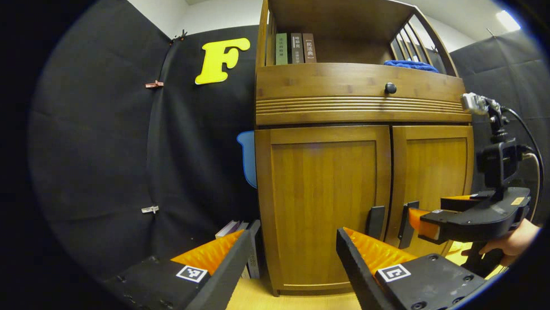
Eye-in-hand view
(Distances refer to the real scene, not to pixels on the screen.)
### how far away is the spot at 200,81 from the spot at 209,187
roughly 599 mm

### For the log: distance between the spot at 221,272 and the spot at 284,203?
It comes to 288 mm.

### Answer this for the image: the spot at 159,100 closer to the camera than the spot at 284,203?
no

